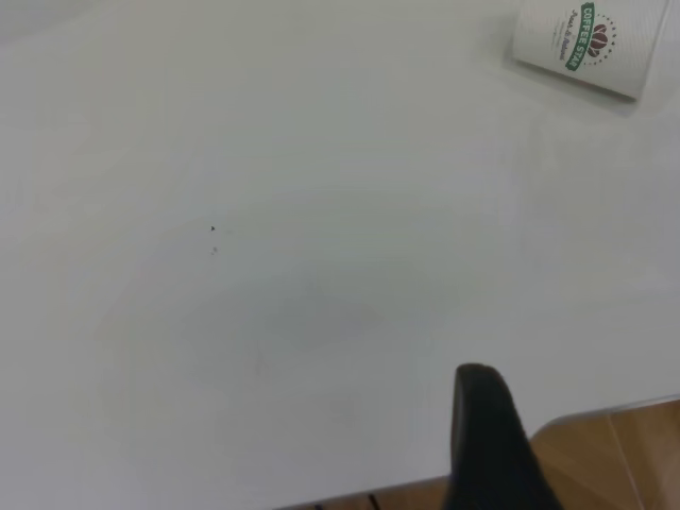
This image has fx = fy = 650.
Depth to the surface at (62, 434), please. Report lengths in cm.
It's roughly 49.1 cm from the lens.

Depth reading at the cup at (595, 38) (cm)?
I'd estimate 54.3 cm.

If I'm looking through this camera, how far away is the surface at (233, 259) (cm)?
54.5 cm or so.

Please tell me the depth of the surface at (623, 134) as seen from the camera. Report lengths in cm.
About 57.5 cm.

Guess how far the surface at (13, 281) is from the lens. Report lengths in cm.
The camera is 54.8 cm from the surface at (13, 281).

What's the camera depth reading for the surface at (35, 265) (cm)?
Estimated at 55.3 cm.

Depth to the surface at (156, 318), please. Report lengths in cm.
About 52.6 cm.

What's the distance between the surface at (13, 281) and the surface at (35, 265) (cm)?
Somewhere around 2.1 cm.

